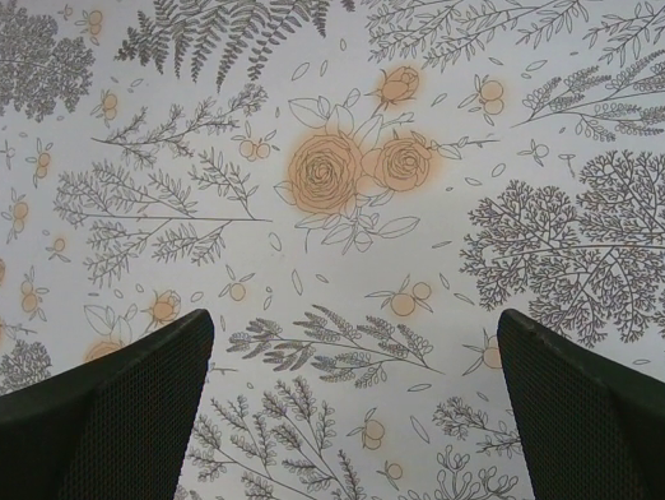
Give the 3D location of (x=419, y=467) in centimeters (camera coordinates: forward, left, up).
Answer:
(22.1, -3.9, -9.8)

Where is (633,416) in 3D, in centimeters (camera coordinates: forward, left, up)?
(7.3, -4.6, -2.6)

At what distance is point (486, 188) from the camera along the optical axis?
223 mm

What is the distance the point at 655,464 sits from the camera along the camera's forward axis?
6.8 cm

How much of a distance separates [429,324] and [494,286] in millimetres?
34

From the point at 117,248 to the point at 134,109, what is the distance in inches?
3.29

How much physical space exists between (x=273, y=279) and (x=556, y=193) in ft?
0.463

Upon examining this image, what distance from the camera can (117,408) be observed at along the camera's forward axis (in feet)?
0.308

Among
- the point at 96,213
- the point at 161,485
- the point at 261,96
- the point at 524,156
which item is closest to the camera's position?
the point at 161,485

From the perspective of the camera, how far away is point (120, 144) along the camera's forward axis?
1.005 feet

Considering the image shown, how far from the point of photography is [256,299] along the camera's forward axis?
0.857 ft

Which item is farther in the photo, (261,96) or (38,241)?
(38,241)

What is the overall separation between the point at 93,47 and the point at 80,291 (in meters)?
0.153

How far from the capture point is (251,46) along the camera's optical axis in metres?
0.278

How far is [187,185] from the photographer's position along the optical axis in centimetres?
28.5

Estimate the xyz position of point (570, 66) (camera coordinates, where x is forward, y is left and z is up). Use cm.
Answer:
(21.5, -10.5, 8.1)

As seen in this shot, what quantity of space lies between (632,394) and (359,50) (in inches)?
8.53

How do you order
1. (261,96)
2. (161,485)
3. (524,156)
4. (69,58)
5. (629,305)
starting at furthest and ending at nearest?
(69,58), (261,96), (524,156), (629,305), (161,485)

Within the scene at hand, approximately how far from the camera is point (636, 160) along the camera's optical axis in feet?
0.660

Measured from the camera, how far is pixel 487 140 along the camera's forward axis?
0.739ft

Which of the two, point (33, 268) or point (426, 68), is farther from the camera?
point (33, 268)

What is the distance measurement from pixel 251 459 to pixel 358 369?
0.074 metres

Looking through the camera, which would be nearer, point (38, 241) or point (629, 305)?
point (629, 305)
